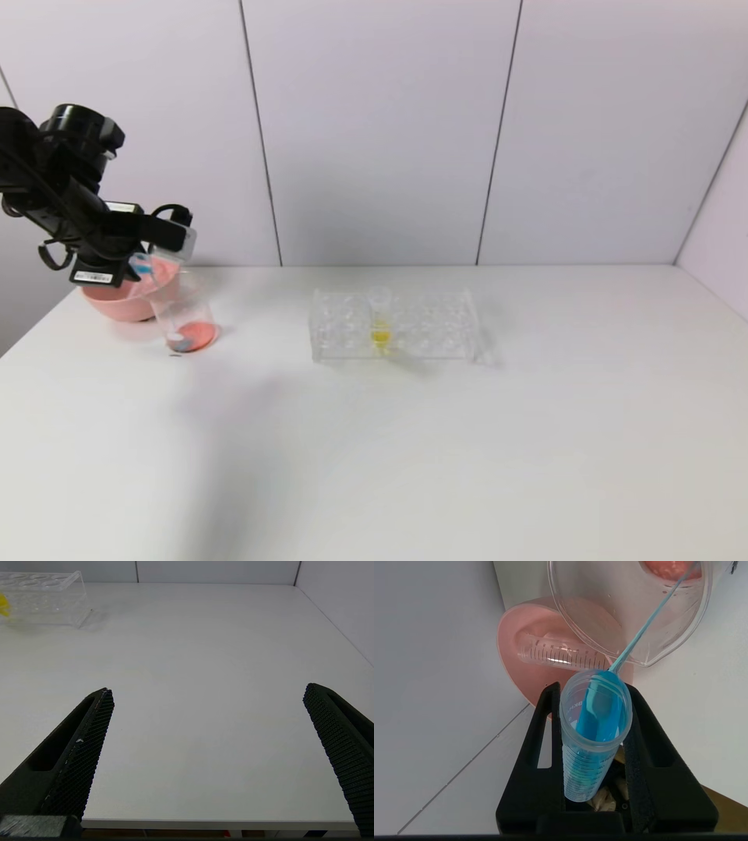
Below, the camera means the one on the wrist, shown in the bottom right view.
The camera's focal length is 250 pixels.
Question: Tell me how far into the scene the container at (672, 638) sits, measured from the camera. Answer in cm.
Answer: ~12.2 centimetres.

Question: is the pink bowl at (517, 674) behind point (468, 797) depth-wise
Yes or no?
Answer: No.

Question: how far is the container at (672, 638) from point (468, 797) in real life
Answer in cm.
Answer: ~42.9 centimetres.

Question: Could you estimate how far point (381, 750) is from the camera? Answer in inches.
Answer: ~10.9 inches.

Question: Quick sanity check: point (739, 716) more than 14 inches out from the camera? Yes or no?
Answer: No.

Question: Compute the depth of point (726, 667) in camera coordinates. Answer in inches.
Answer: ~8.6 inches.

